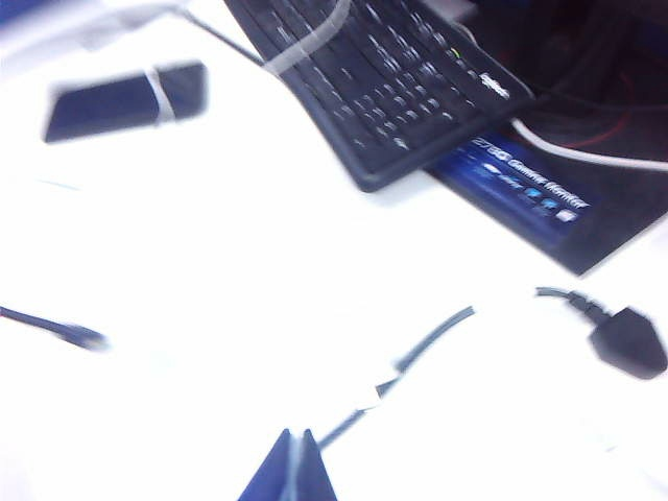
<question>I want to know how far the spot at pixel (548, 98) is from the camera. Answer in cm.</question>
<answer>41.2 centimeters.</answer>
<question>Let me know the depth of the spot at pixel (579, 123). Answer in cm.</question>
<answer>39.9 centimeters.</answer>
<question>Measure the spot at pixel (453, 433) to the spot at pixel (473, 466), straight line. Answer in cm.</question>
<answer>2.0 centimeters.</answer>
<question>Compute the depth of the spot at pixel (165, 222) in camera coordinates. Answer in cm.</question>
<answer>40.3 centimeters.</answer>
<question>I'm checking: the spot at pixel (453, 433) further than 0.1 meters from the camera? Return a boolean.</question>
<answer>True</answer>
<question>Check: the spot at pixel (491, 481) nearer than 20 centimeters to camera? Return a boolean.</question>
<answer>False</answer>
